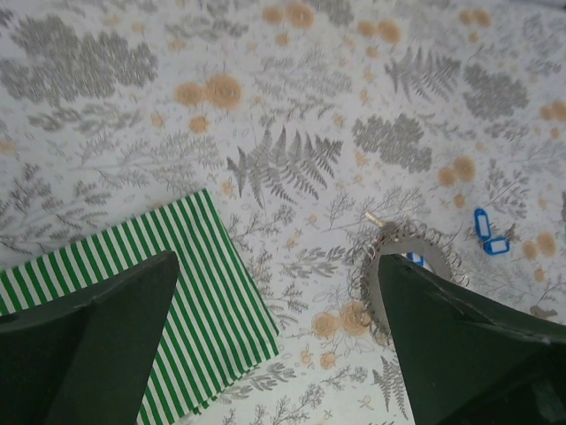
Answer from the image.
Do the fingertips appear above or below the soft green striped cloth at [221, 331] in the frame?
above
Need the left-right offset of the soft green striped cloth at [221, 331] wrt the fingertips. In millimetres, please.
left by 60 millimetres
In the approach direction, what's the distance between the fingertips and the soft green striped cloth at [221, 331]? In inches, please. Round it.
2 inches
